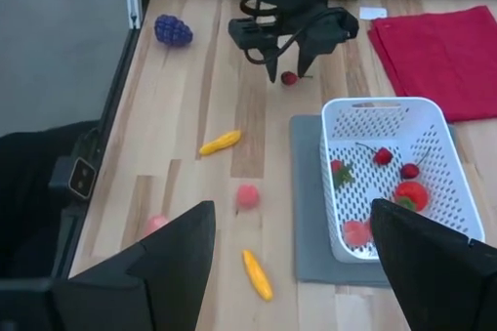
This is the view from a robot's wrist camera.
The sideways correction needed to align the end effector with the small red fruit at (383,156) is fifteen centimetres right.
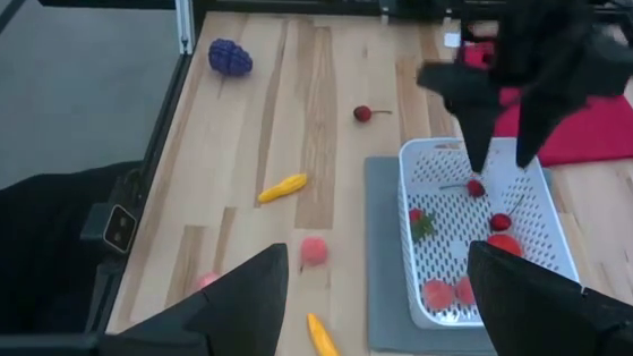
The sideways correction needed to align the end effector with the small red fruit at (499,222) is seventeen centimetres right.
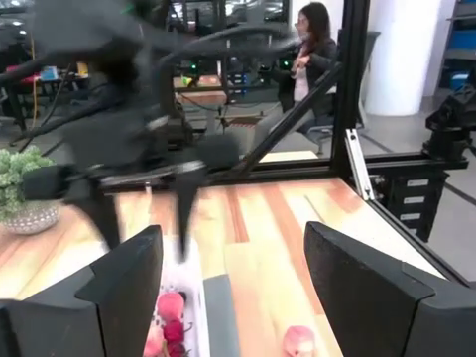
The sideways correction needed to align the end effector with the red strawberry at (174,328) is four centimetres left.
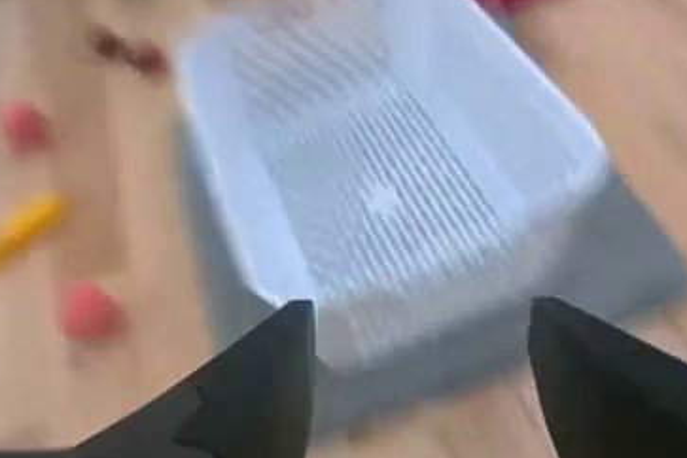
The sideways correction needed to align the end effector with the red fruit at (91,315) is fifteen centimetres left.
